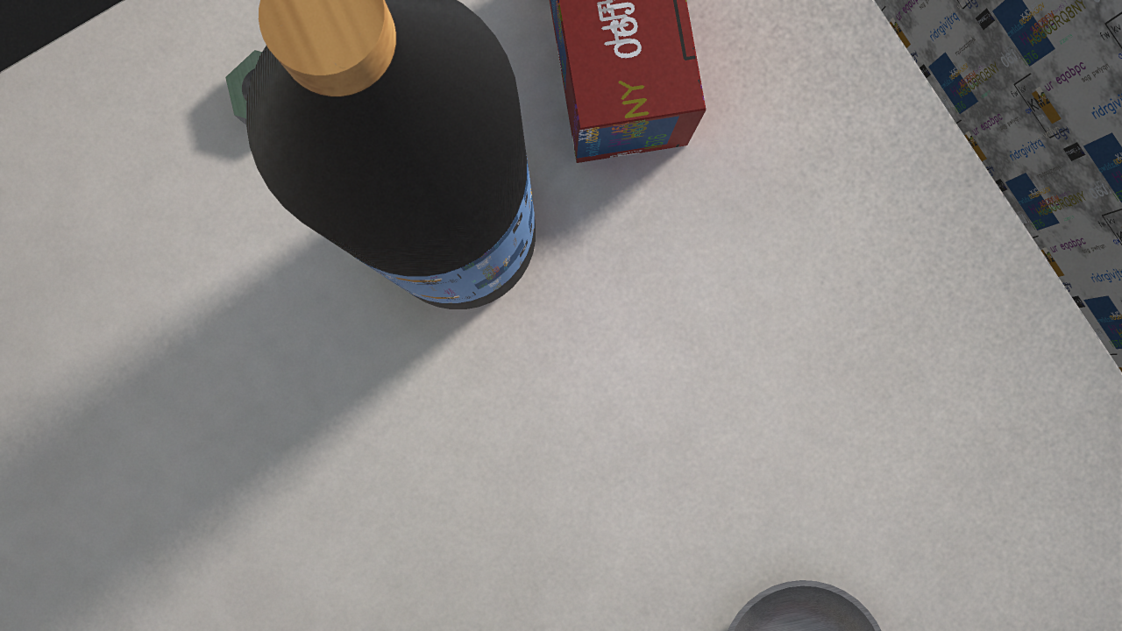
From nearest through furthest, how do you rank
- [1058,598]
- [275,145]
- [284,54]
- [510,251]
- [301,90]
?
[284,54] < [301,90] < [275,145] < [510,251] < [1058,598]

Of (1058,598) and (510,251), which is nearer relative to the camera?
(510,251)

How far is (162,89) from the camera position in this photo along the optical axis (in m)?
0.538

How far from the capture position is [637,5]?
18.54 inches

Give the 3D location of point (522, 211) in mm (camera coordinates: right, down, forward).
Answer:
(-16, -44, 394)

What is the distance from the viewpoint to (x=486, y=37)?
29.5 centimetres

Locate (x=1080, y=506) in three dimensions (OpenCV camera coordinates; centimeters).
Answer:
(29.0, 10.7, 52.1)

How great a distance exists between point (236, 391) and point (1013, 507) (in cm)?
44.0

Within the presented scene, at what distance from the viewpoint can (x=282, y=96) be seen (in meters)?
0.257

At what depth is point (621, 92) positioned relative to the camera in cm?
46.7

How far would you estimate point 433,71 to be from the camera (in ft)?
0.849

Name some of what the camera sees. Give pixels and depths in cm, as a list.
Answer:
- bottle [397, 141]: 26.0 cm

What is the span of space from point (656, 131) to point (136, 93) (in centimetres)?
30.0

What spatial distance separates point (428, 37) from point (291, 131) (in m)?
0.047

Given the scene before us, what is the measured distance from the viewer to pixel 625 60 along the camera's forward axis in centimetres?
46.9

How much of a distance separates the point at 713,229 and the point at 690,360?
0.250ft

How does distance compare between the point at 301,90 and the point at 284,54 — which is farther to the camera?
the point at 301,90

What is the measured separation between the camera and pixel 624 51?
18.47 inches
